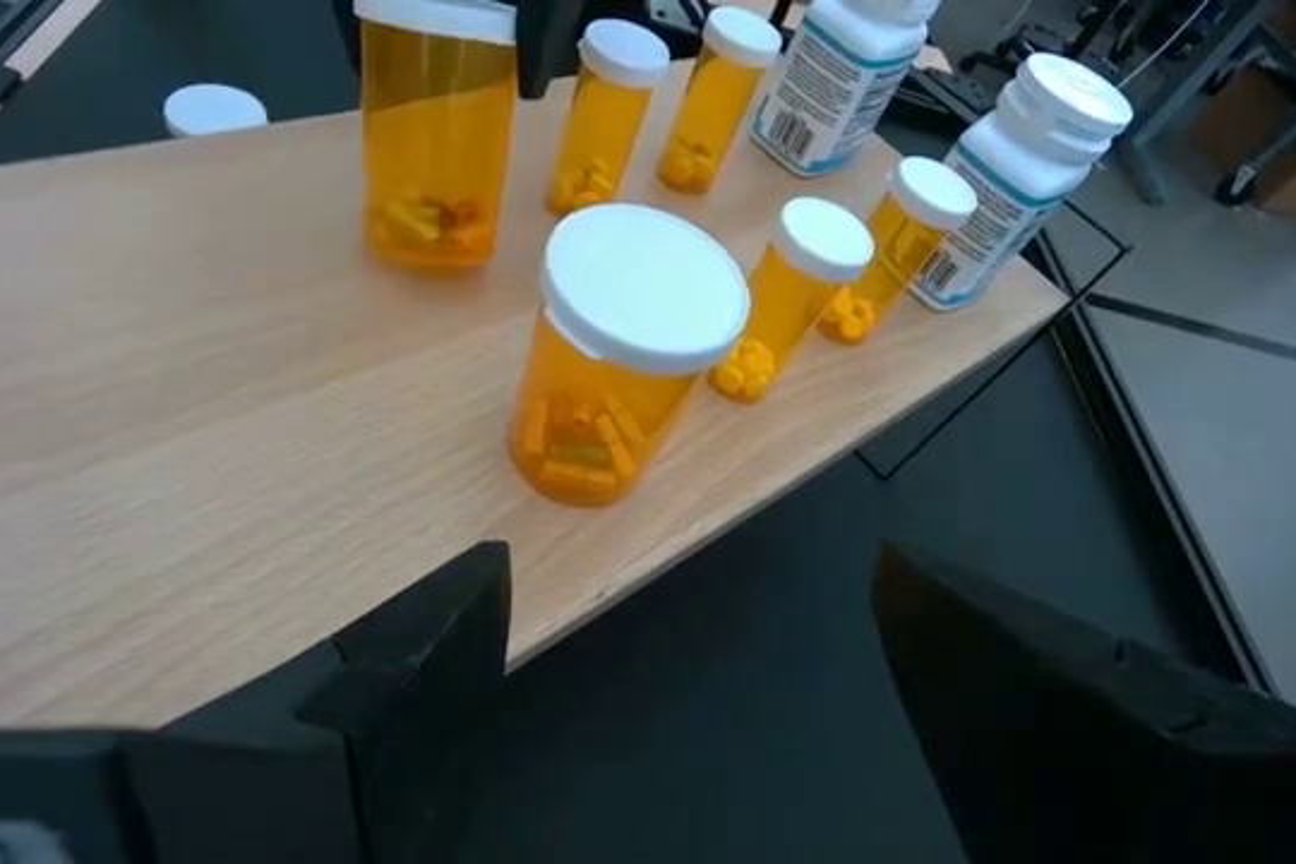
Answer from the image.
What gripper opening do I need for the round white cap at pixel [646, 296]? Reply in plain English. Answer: I'd put it at 4.3 cm.
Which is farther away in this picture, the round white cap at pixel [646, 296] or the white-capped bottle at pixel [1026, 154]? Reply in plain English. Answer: It would be the white-capped bottle.
